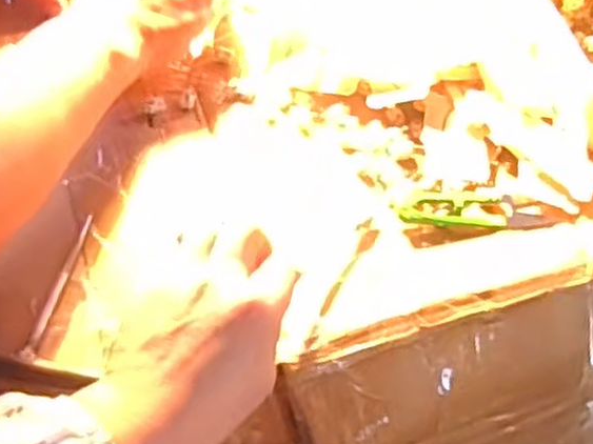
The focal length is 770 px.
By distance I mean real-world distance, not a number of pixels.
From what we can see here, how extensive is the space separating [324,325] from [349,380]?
3.3 cm

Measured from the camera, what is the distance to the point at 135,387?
1.070ft

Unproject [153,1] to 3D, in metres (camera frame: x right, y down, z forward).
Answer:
(-0.091, -0.141, 0.494)

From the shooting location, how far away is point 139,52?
48.9 centimetres

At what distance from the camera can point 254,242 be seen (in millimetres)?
382

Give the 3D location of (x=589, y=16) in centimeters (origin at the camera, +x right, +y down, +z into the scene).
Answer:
(22.2, -15.6, 57.4)

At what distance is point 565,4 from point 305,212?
26.9 cm

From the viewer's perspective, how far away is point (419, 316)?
0.437 metres

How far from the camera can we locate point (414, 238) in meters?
0.474

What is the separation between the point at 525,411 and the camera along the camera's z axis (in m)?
0.481

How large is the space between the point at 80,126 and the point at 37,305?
10.3 centimetres

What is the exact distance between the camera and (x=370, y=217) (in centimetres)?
48.2

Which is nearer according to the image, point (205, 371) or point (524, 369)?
point (205, 371)

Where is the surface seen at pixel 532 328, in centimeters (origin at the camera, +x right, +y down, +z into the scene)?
(14.0, 6.3, 45.6)

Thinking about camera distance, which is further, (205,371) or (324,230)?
(324,230)

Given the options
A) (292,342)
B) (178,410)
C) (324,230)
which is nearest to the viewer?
(178,410)

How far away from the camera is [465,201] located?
1.597ft

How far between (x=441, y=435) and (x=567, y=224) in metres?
0.152

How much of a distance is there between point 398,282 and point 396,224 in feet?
0.135

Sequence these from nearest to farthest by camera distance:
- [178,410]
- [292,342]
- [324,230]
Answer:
[178,410] < [292,342] < [324,230]

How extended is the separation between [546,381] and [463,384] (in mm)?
61

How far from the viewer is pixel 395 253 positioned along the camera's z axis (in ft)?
1.532

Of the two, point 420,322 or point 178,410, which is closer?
point 178,410
